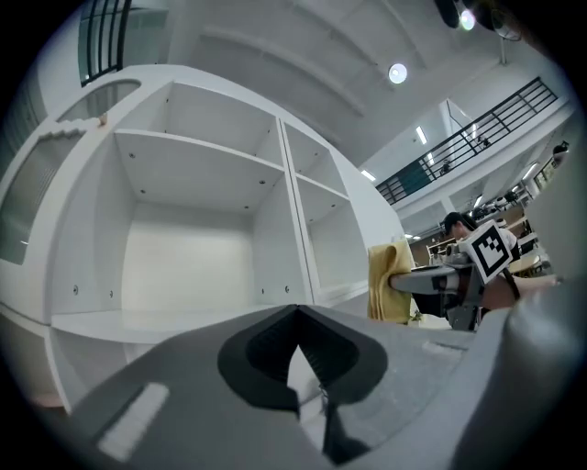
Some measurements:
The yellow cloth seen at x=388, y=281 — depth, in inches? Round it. I'd say 8 inches.
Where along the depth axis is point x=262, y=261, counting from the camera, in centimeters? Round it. About 38 centimeters.
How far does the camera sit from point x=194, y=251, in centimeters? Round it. Somewhere near 35 centimeters.
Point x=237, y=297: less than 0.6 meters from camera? yes
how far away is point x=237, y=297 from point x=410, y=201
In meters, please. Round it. Straight line: 4.31 meters.
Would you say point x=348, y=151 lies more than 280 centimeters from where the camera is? yes
